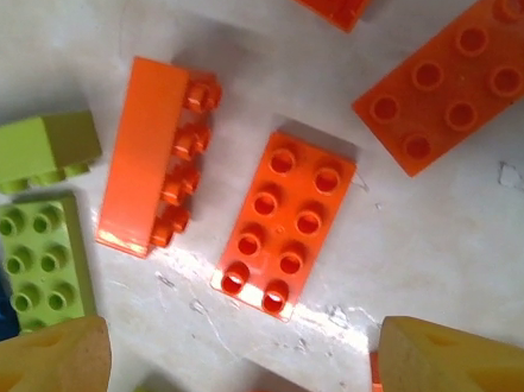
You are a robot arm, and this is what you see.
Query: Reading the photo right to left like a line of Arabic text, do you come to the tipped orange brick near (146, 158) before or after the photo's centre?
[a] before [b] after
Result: [b] after
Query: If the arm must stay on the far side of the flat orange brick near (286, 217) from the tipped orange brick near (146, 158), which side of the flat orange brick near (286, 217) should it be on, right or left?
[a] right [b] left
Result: [a] right
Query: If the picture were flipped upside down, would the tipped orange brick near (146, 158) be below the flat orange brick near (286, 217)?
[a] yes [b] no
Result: [a] yes
